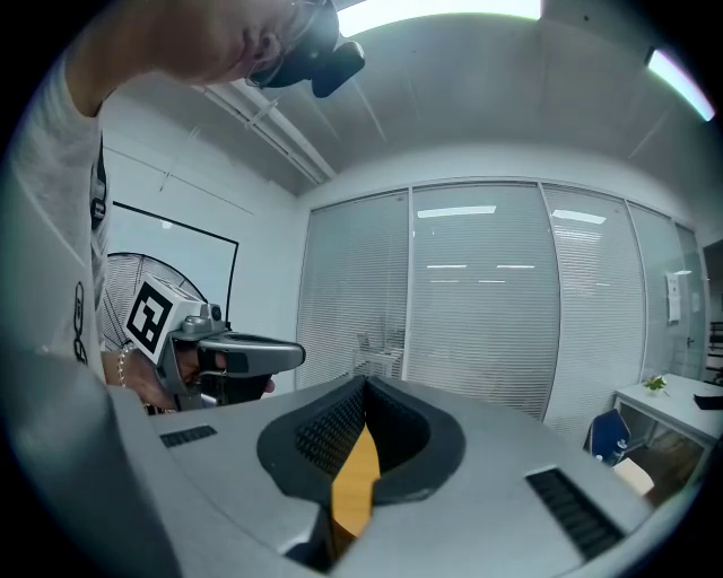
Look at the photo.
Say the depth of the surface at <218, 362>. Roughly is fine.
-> 0.1 m
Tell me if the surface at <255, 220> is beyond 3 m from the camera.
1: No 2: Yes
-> 1
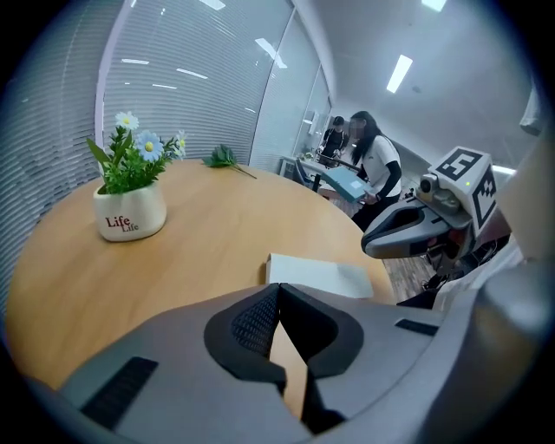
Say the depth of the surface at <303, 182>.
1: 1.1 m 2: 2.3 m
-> 1
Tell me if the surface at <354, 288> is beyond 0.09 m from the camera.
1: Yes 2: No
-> 1
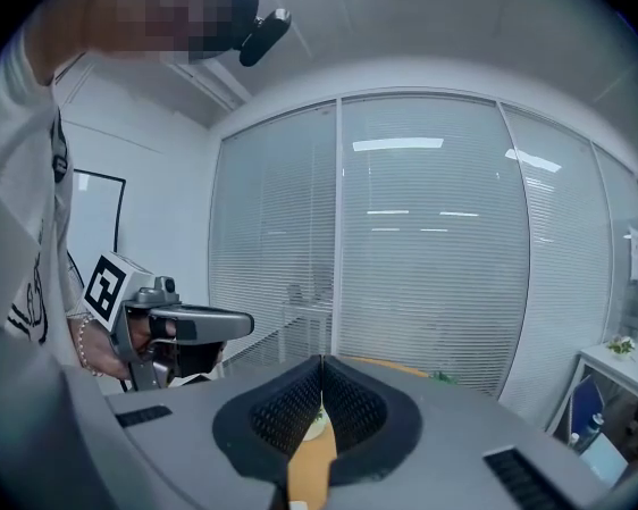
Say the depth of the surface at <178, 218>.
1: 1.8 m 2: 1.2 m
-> 2
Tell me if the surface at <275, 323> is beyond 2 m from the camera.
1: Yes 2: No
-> 2
